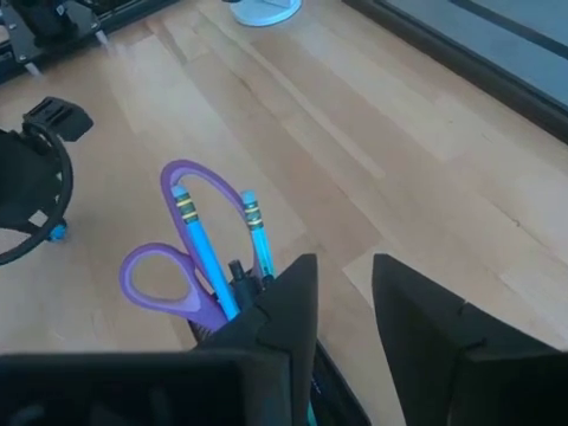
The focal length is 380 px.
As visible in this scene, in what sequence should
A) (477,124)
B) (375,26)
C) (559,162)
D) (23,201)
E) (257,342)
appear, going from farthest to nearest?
1. (375,26)
2. (477,124)
3. (559,162)
4. (23,201)
5. (257,342)

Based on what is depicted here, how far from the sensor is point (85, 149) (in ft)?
1.509

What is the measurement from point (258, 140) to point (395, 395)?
27.8 cm

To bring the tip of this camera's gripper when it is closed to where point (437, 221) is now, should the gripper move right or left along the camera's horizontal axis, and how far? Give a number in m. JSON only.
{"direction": "right", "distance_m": 0.113}

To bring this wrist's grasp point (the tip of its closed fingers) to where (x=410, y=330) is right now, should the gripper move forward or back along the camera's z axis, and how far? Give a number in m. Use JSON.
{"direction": "back", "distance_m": 0.032}

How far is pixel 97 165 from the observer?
442mm

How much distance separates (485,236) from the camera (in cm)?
30.5

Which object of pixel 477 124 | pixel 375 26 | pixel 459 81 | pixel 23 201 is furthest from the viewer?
pixel 375 26

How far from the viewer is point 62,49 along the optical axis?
56.9cm

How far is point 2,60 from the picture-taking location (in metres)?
0.567

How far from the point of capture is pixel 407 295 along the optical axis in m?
0.077

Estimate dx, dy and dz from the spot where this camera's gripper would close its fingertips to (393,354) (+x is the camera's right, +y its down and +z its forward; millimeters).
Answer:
(7, 14, -22)

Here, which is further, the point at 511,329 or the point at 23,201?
the point at 23,201

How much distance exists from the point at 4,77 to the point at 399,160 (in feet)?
1.863

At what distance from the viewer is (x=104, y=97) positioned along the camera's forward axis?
0.510 metres

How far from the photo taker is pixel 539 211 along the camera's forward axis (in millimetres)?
307

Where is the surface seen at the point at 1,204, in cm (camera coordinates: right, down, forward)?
(-19.9, -0.6, 28.4)

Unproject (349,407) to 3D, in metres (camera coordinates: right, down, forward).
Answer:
(0.040, 0.119, 0.230)

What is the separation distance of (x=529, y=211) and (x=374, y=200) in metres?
0.131

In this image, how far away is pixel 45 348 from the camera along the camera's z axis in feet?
1.086

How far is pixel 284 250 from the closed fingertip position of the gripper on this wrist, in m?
0.229

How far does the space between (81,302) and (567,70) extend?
1.839 m

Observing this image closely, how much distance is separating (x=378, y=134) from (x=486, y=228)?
14.3cm

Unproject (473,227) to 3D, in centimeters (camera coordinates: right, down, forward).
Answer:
(16.0, 1.2, 31.1)

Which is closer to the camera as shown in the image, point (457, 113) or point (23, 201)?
point (23, 201)

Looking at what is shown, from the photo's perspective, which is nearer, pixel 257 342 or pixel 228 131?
pixel 257 342
